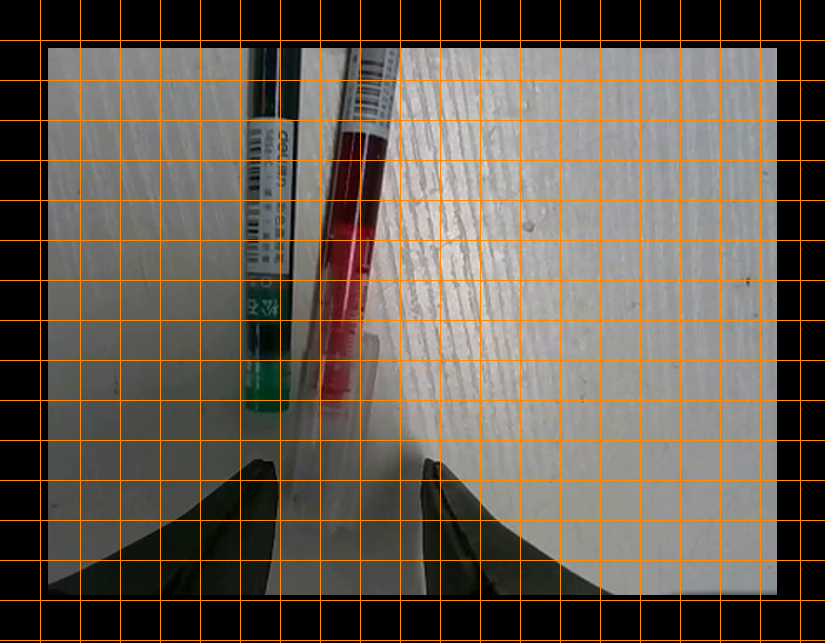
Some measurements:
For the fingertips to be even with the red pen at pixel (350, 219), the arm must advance 3.4 cm.
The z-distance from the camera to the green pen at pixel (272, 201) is 13.6 cm.
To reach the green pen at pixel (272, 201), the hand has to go left.
